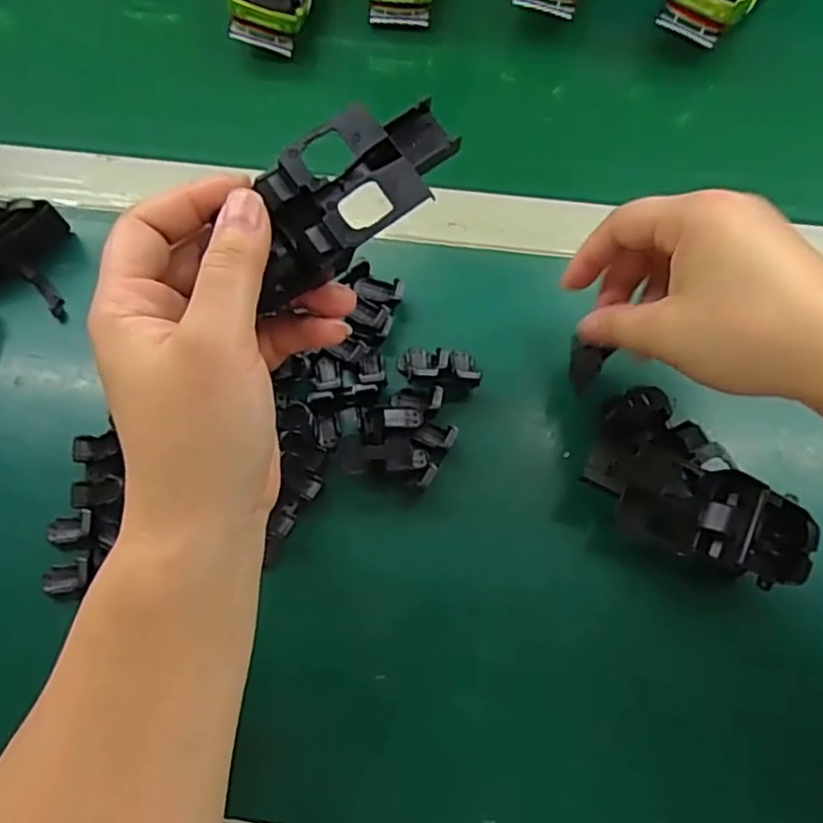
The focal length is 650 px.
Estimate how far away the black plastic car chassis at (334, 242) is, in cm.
23.5
